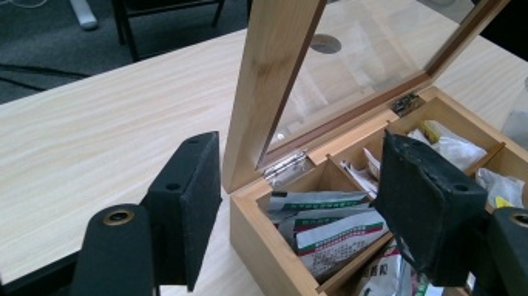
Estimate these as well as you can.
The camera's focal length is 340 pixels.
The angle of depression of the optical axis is 51 degrees.
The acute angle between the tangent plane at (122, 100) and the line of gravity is 90 degrees.
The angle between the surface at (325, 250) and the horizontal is 71 degrees.
